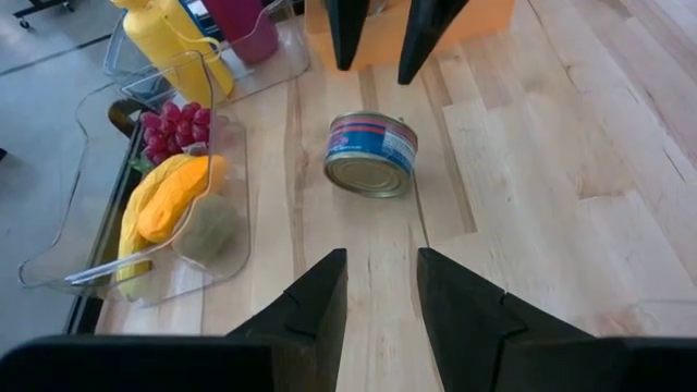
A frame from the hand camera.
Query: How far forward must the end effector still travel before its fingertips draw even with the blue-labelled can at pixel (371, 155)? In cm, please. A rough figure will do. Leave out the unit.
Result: 19
